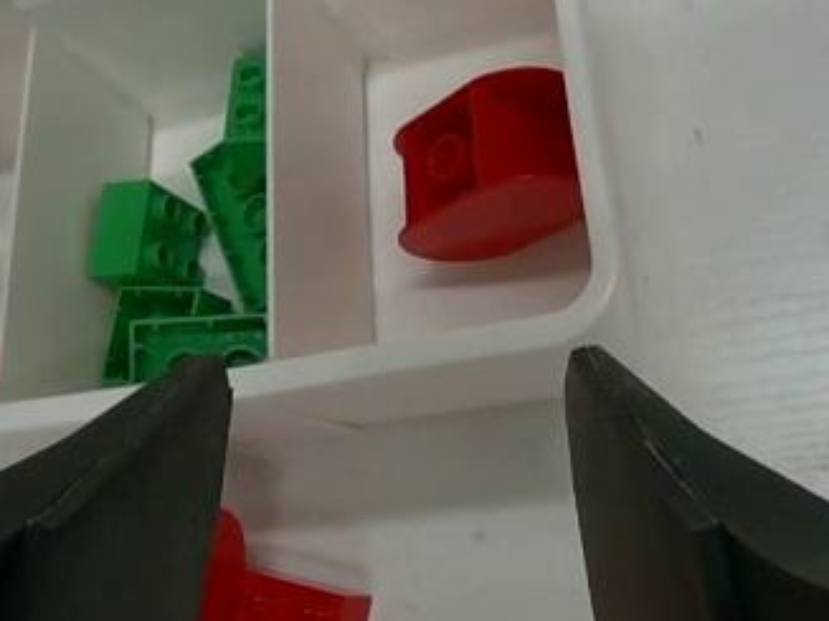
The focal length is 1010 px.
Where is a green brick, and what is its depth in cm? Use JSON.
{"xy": [148, 229], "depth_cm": 31.1}
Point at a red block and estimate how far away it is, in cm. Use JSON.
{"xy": [490, 166], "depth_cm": 24.9}
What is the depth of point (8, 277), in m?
0.284
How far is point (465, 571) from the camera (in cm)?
27.6
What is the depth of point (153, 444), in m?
0.110
